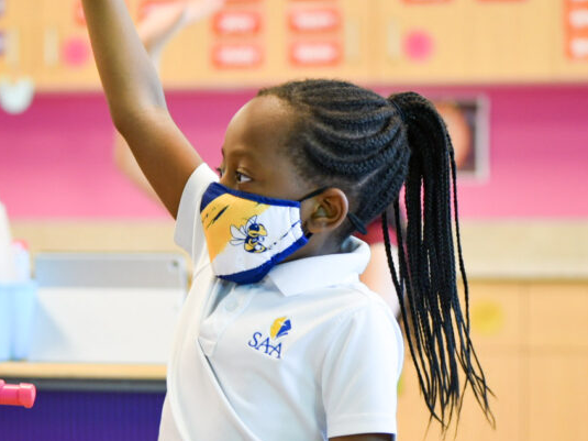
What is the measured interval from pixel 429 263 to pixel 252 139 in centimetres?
35

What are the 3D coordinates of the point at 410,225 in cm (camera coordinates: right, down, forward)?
(13, 1, 287)

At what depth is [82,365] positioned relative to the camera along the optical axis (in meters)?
4.68

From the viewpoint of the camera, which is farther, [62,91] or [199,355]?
[62,91]

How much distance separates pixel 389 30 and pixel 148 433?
341 cm

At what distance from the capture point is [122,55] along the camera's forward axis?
115 inches

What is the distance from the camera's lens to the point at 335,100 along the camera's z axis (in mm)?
2693

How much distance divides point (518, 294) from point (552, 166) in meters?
1.37

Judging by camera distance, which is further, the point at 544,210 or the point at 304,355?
the point at 544,210

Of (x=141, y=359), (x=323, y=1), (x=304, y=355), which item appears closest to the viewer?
(x=304, y=355)

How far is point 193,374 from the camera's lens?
2589 mm

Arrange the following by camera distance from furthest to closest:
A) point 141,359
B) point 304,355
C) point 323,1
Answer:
point 323,1, point 141,359, point 304,355

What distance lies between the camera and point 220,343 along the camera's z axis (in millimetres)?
2551

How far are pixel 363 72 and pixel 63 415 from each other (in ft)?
11.1

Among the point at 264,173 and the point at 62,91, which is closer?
the point at 264,173

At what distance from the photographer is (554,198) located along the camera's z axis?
8173mm

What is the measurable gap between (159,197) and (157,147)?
0.12 meters

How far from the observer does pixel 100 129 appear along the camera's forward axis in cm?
869

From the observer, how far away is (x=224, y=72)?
7935 mm

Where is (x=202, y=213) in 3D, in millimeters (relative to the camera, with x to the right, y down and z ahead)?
(-95, -7, 2702)

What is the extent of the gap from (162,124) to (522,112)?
211 inches

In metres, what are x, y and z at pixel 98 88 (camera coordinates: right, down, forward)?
(-0.63, -0.42, 8.30)

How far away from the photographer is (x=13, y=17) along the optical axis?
8157mm
